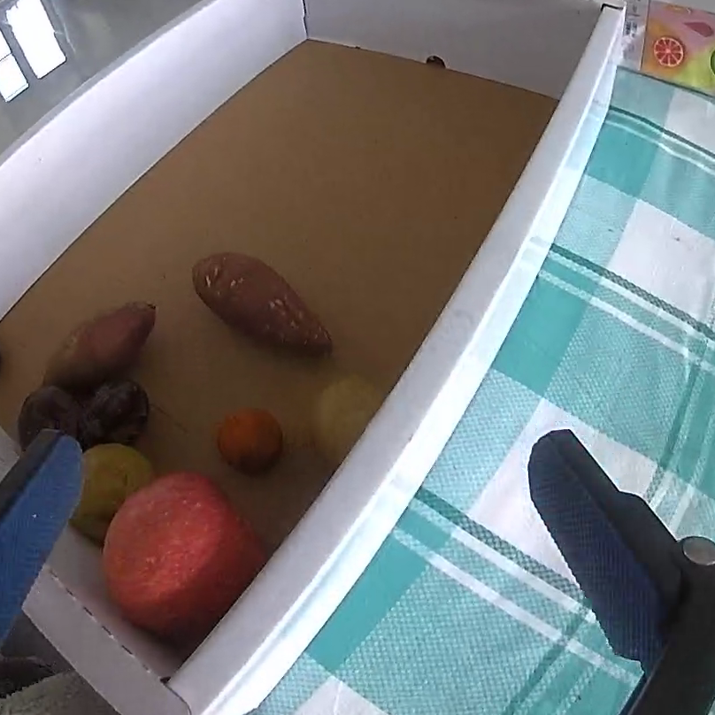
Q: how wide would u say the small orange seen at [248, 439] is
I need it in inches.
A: 1.3 in
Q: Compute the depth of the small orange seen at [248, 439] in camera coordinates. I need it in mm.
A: 252 mm
